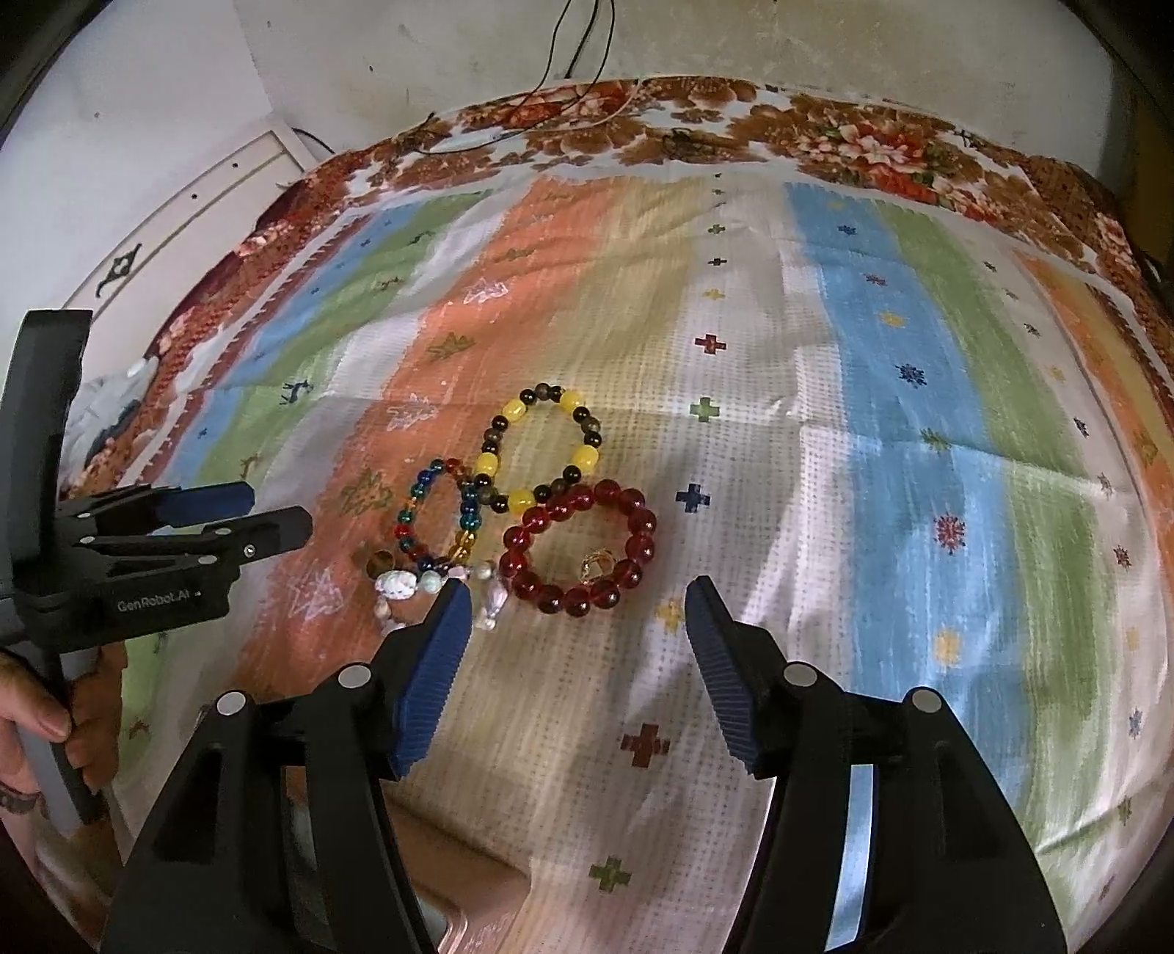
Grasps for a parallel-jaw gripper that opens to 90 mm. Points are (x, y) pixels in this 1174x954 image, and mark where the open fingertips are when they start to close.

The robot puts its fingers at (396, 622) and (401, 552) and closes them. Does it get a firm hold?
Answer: Yes

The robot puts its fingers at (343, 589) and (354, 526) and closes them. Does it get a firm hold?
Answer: No

